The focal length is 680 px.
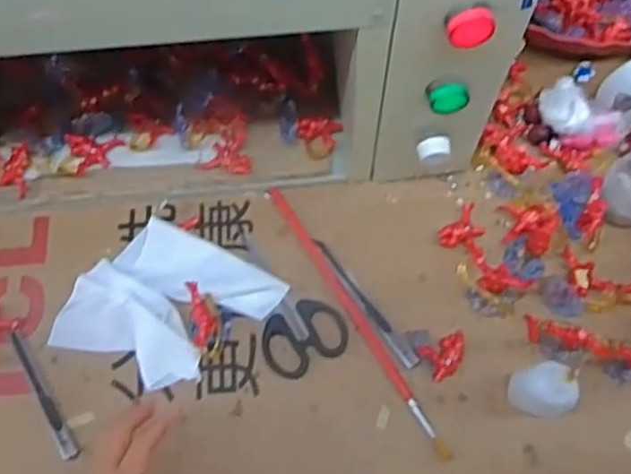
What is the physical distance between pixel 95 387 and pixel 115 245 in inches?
4.83

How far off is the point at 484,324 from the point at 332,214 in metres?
0.160

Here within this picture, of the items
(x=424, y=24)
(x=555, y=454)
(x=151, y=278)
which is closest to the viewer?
(x=424, y=24)

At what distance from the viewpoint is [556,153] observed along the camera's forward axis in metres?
0.618

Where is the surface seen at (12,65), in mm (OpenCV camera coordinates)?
(-280, -158, 621)

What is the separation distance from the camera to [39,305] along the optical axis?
586mm

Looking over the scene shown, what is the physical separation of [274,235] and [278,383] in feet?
0.419

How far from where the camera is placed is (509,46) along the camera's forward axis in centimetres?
44.7

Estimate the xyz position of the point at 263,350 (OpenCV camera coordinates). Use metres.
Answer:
(-0.043, 0.093, 0.561)

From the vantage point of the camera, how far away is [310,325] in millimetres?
567

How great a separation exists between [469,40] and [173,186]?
1.004 ft

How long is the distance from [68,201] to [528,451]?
43.5cm

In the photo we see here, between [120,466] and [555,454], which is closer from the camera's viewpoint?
[120,466]

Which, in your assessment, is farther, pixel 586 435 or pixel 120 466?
pixel 586 435

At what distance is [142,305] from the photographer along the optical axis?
553mm

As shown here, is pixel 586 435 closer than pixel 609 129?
Yes

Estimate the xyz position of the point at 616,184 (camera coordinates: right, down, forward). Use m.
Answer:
(0.255, -0.045, 0.583)

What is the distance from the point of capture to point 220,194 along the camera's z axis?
0.608 meters

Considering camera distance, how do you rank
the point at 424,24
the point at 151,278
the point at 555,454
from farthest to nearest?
the point at 151,278 → the point at 555,454 → the point at 424,24

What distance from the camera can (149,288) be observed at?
568mm

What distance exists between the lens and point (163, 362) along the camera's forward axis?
0.551 metres

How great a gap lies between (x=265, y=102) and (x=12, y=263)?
0.871ft

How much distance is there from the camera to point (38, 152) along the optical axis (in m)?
0.598
